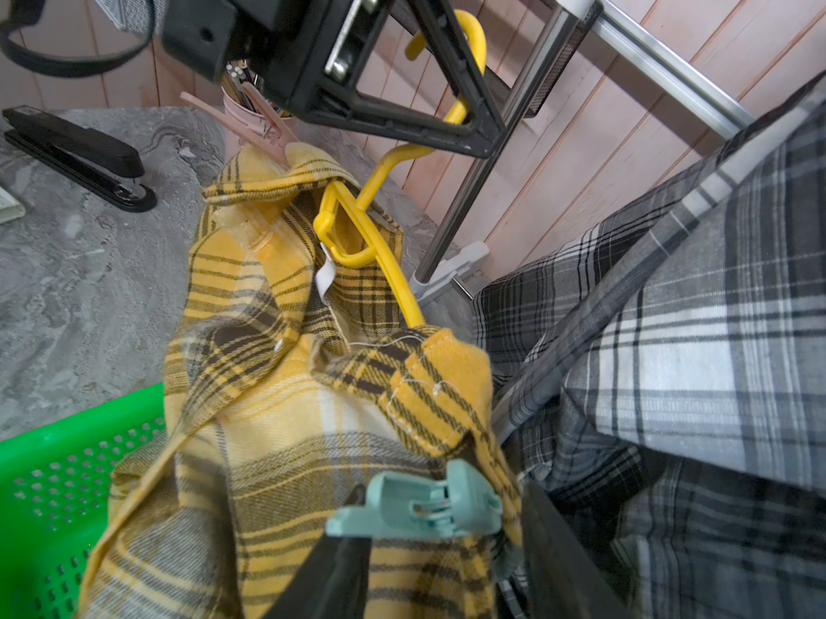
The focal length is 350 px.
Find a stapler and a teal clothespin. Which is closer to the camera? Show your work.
Stapler: pixel (64, 145), depth ≈ 39.7 cm
Teal clothespin: pixel (446, 508), depth ≈ 8.9 cm
Comparison: 8.9 < 39.7
Closer to the camera: teal clothespin
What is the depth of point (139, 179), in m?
0.452
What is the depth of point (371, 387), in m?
0.123
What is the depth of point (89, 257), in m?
0.371
